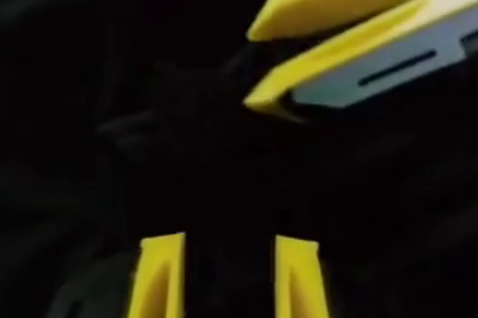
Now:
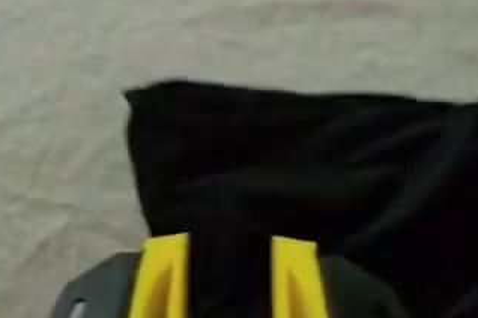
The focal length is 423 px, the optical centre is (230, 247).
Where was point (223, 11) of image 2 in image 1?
out of view
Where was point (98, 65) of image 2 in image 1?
out of view
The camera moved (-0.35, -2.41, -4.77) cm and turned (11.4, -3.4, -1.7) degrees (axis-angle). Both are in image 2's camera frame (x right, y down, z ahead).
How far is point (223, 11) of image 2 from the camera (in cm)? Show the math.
Match in image 1: out of view, so can't triangulate
Depth by eye ≈ 38.8 cm
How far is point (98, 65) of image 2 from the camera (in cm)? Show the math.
Match in image 1: out of view, so can't triangulate
Depth by eye ≈ 34.7 cm
